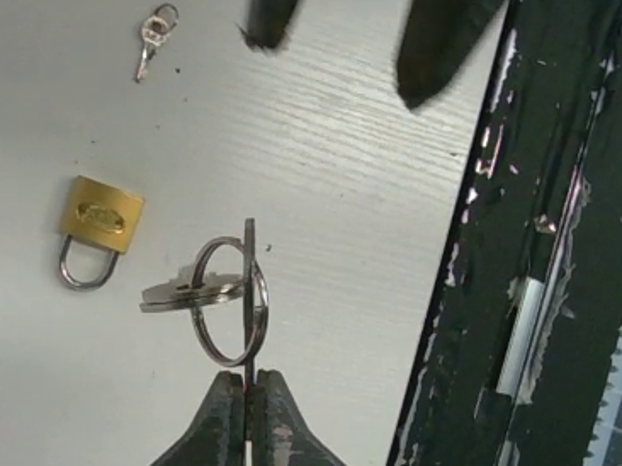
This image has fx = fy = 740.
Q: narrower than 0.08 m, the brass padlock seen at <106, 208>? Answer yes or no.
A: yes
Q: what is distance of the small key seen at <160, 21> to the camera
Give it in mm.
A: The estimated depth of the small key seen at <160, 21> from the camera is 387 mm.
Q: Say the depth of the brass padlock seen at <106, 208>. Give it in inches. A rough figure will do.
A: The camera sees the brass padlock seen at <106, 208> at a depth of 15 in.
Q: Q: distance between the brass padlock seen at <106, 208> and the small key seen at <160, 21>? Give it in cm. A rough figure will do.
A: The Euclidean distance from the brass padlock seen at <106, 208> to the small key seen at <160, 21> measures 10 cm.
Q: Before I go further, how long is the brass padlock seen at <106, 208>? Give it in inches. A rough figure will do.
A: Physically, the brass padlock seen at <106, 208> is about 2 in in length.
